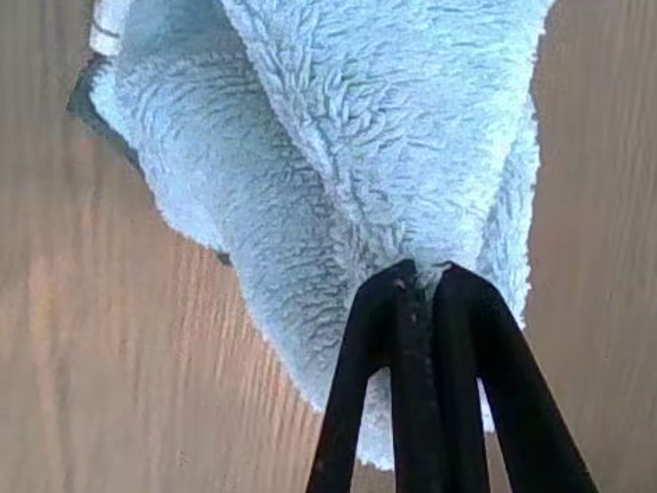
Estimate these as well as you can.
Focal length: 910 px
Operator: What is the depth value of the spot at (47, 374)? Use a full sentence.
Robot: In this image, the depth of the spot at (47, 374) is roughly 429 mm.
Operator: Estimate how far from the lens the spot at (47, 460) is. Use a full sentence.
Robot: Looking through the camera, the spot at (47, 460) is about 457 mm away.
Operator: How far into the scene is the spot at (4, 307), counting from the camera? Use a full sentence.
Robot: From the viewpoint of this photo, the spot at (4, 307) is 409 mm away.
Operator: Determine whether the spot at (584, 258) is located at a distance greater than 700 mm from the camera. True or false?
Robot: False.
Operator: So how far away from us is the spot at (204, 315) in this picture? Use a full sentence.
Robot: Measured from the camera, the spot at (204, 315) is 421 mm away.
